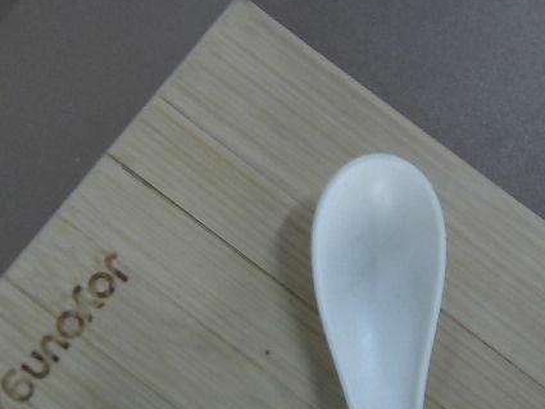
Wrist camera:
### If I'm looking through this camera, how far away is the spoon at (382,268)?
16.2 cm

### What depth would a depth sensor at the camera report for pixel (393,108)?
18.9 cm

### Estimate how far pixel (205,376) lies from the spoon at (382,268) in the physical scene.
5.9 cm

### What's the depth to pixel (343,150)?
18.0 cm

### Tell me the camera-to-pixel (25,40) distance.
18.8 cm

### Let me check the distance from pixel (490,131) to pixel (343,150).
5.0 cm

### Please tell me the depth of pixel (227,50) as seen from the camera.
18.4 cm

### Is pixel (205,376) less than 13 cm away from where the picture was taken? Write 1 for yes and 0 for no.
0

